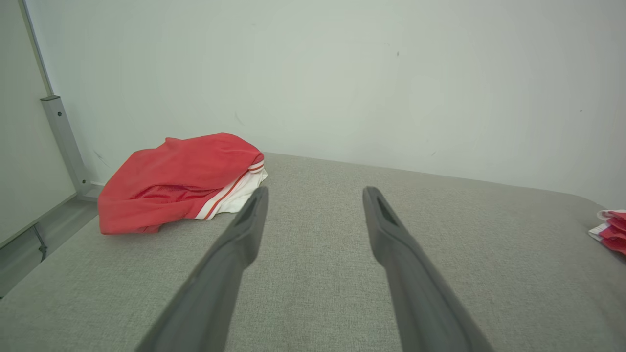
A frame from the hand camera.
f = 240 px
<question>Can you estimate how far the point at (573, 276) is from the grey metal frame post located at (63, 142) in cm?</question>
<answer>110.3</answer>
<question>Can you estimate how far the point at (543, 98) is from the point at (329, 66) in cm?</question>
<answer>56.4</answer>
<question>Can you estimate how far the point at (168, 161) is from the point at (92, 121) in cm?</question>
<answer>58.1</answer>
